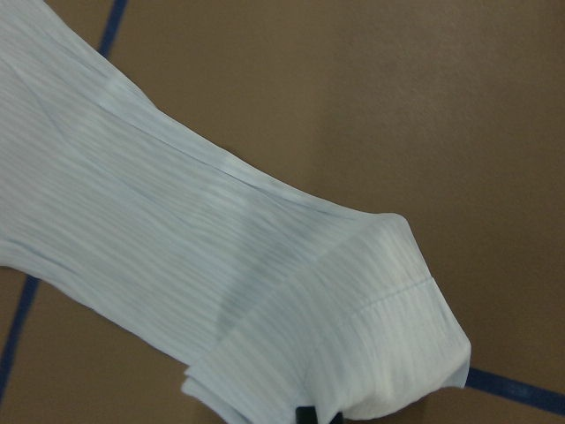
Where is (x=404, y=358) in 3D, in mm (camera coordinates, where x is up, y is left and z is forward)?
(-65, -53, 179)

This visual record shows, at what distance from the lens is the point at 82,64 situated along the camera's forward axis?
10.43 inches

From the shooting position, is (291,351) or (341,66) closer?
(291,351)

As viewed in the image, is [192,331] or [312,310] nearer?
[312,310]

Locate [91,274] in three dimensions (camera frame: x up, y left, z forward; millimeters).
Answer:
(-38, 114, 242)

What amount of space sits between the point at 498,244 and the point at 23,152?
289mm

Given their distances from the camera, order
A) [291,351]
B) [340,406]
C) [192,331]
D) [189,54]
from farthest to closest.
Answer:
[189,54]
[192,331]
[291,351]
[340,406]

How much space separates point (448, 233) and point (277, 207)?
9.3 centimetres

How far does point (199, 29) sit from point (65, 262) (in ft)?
0.54

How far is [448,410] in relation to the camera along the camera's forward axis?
0.666 feet

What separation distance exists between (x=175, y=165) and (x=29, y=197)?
0.320 ft

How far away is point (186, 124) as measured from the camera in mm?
248

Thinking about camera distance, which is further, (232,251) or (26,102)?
(26,102)

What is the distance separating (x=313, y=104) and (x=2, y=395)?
25.3 centimetres

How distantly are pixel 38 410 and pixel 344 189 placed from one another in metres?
0.22

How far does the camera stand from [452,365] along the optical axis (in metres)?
0.19

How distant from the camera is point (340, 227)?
223 millimetres

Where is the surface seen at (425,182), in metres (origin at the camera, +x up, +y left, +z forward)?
(0.015, -0.077, 0.222)

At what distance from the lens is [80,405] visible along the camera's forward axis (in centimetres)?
23.3

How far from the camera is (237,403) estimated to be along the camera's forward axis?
20.0cm

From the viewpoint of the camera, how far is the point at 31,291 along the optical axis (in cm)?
24.8

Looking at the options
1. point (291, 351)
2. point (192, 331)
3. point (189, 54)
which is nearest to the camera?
point (291, 351)

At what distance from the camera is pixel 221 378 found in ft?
0.68
